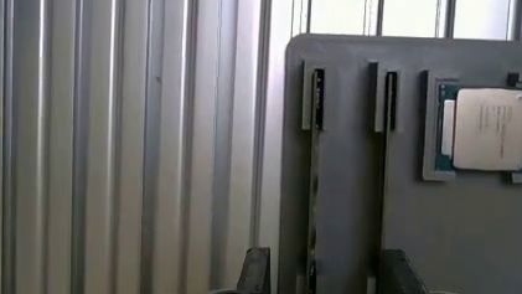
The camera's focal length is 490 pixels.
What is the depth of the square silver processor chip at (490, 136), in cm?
25.1
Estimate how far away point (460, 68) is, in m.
0.261
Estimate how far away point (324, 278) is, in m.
0.269
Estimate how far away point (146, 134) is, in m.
0.273
